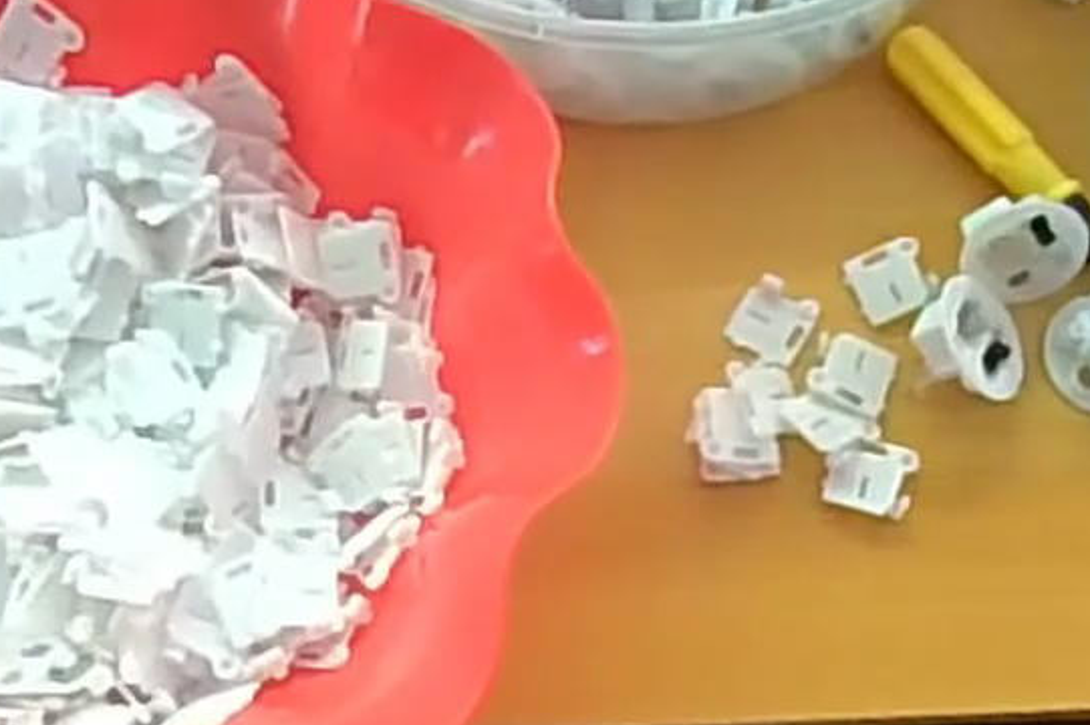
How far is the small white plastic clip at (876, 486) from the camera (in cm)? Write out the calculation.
Edge pixels: (822, 475), (916, 475)
Actual size ≈ 2.3 cm
Size in the image = 916 - 822 = 94 px
Focal length ≈ 1620 px
Distance = focal length · actual size / size in the image = 1620 · 2.3 / 94 = 39.6 cm
